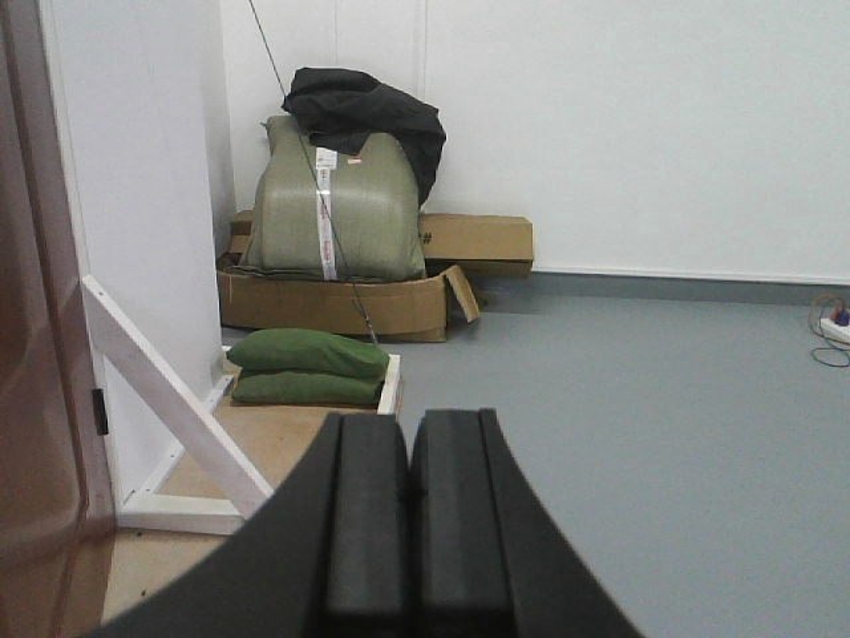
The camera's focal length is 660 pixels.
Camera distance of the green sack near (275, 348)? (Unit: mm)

1917 millimetres

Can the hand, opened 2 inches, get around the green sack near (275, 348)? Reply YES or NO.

NO

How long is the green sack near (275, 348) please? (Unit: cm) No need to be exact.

45 centimetres

